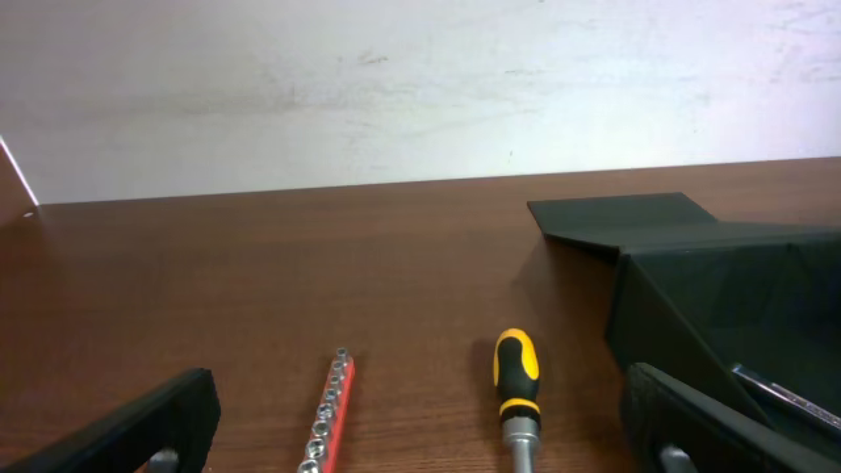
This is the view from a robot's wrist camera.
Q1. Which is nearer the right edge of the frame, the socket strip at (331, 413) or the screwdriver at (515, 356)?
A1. the screwdriver

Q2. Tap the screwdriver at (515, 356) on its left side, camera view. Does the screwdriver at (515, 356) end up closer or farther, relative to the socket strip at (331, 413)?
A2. farther

